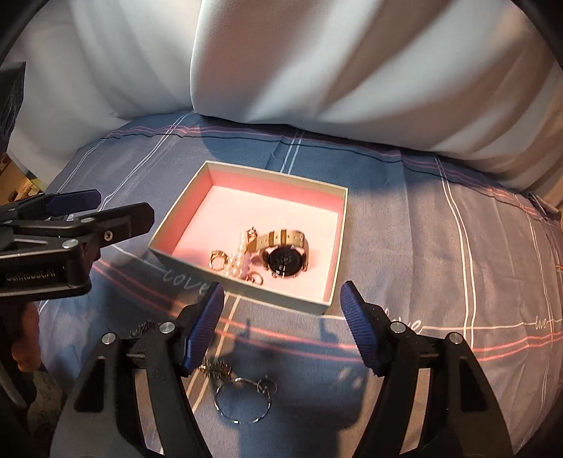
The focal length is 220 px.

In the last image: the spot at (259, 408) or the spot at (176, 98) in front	spot at (259, 408)
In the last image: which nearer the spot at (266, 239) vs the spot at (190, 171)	spot at (266, 239)
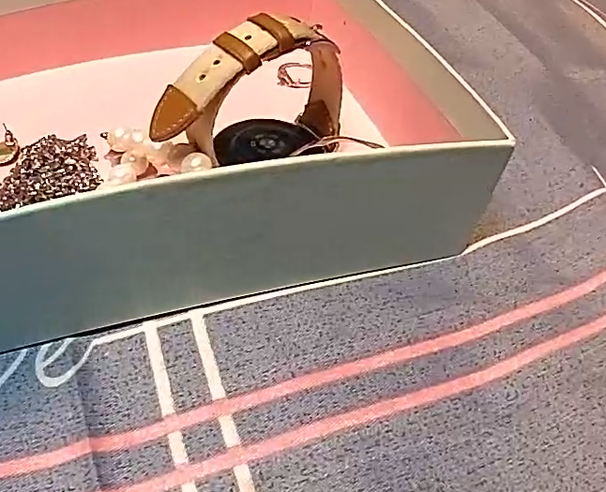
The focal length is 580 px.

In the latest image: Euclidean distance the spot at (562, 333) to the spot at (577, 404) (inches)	1.0
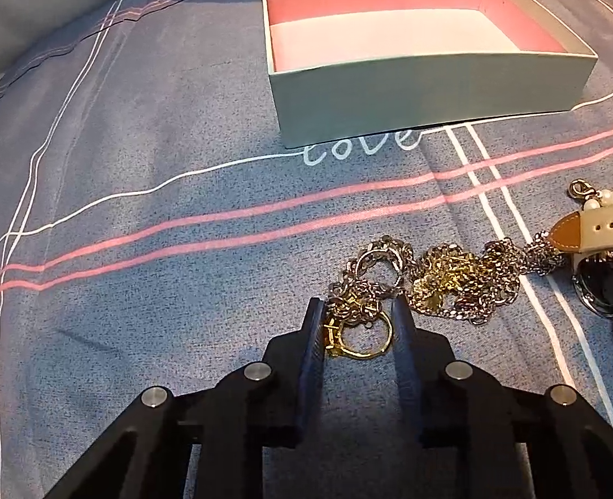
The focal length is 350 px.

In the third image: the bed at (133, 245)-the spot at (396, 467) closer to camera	spot at (396, 467)
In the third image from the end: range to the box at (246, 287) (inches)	7.9
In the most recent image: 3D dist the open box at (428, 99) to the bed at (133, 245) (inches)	6.7
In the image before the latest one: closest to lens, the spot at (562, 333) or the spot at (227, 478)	spot at (227, 478)
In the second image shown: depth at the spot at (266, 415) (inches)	5.6
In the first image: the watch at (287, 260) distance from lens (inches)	9.8
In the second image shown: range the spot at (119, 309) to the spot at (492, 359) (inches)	4.2
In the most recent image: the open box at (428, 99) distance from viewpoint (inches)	6.3
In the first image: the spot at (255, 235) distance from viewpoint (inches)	10.8
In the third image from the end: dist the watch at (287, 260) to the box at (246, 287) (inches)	2.6
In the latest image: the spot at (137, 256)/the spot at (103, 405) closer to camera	spot at (103, 405)
